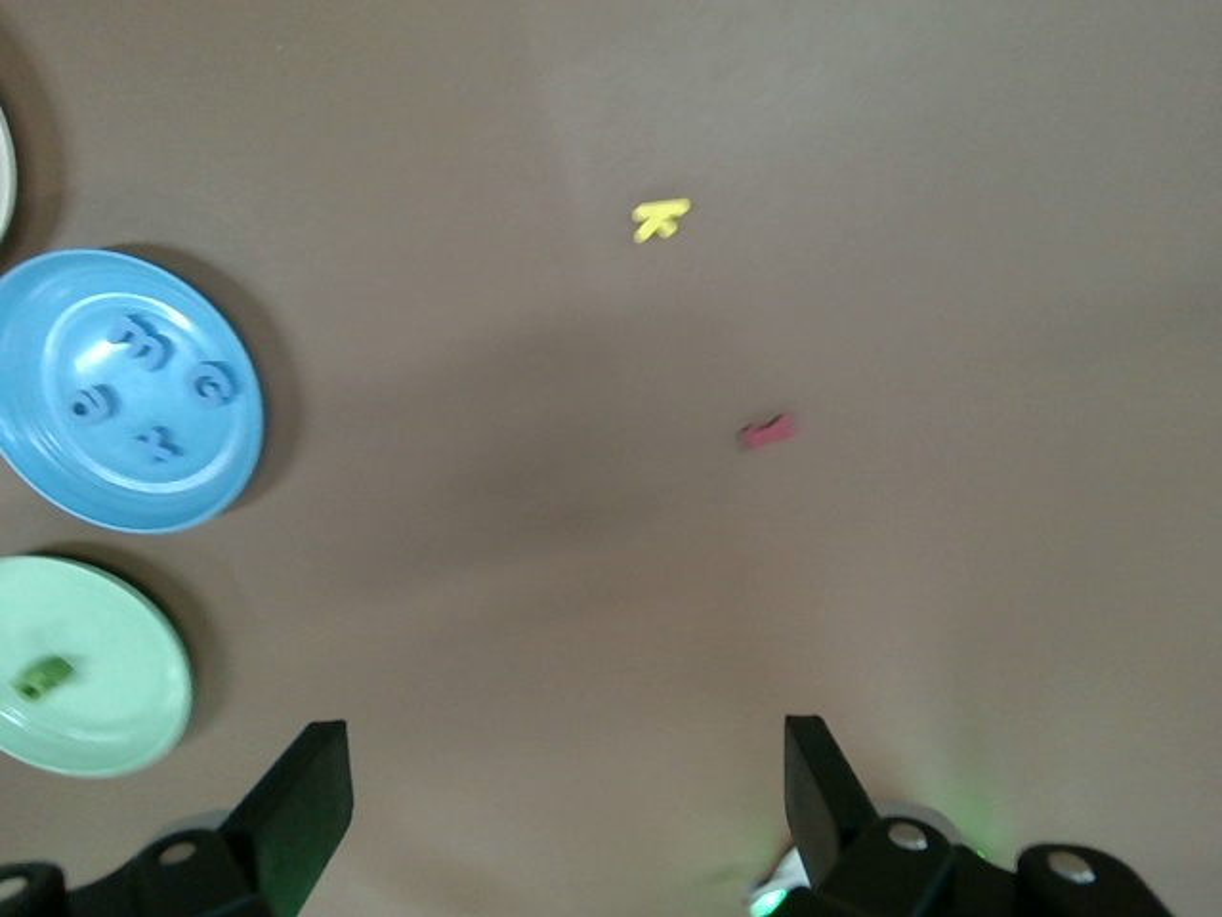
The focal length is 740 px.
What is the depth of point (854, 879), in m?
0.10
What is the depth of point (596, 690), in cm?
59.8
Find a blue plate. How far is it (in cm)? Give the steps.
Location: (128, 383)
Edge pixels: (131, 256), (131, 530)
Apparent size = 530 - 256 = 274 px
Physical size ≈ 19.8 cm
Depth = focal length * physical size / apparent size = 740 * 19.8 / 274 = 53.5 cm
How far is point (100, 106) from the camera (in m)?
0.47
